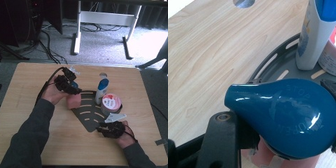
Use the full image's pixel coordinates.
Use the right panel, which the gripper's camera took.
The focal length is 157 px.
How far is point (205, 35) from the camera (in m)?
0.316
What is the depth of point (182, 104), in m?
0.264
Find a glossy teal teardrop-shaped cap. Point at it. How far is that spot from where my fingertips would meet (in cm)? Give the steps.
Where the fingertips would meet: at (291, 95), depth ≈ 11.2 cm
Glossy teal teardrop-shaped cap: at (285, 117), depth ≈ 7.3 cm
Forward = object depth - fingertip depth = 7.3 - 11.2 = -3.9 cm
Right of the fingertips ≈ -0.6 cm
Down from the fingertips ≈ 0.8 cm
Total distance = sqrt(forward^2 + right^2 + down^2) = sqrt((-3.9)^2 + (-0.6)^2 + 0.8^2) = 4.0 cm
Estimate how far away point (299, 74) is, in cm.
28.7
